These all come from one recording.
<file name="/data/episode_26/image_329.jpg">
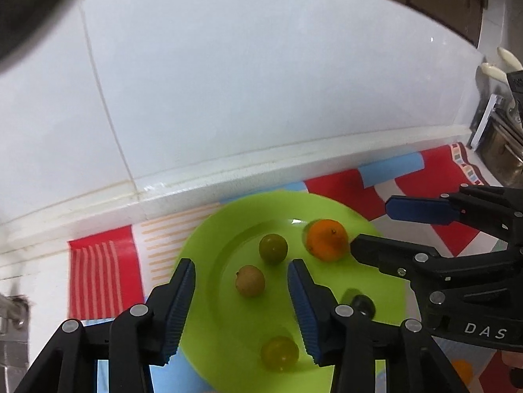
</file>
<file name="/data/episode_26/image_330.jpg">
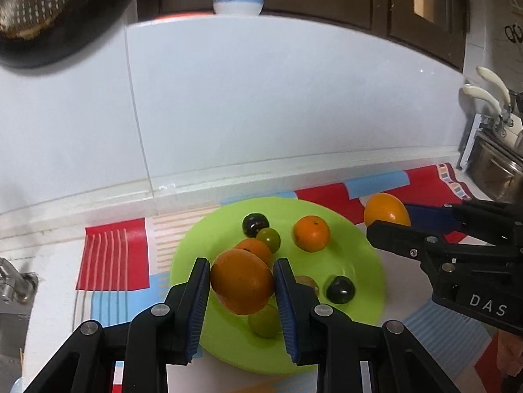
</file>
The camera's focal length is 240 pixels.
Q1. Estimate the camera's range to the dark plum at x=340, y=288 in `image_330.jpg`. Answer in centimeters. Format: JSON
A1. {"value_cm": 19.7}

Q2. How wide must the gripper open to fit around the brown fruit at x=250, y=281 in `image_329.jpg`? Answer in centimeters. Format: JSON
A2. {"value_cm": 2.5}

